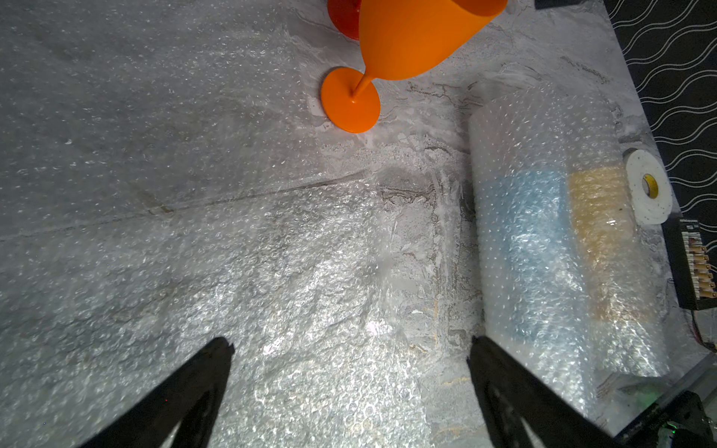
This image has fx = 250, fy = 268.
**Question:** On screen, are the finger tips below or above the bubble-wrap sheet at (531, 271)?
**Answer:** In the photo, the finger tips are below the bubble-wrap sheet at (531, 271).

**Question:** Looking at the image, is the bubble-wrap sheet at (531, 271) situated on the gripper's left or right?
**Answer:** Right for the bubble-wrap sheet at (531, 271).

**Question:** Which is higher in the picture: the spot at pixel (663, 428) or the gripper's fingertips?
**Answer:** In the picture, the gripper's fingertips appear higher than the spot at pixel (663, 428).

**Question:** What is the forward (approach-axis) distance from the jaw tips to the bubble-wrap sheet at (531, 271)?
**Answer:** It's 14.0 centimetres.

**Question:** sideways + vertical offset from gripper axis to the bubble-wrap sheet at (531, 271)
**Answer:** It's 18.1 centimetres to the right and 7.6 centimetres down.

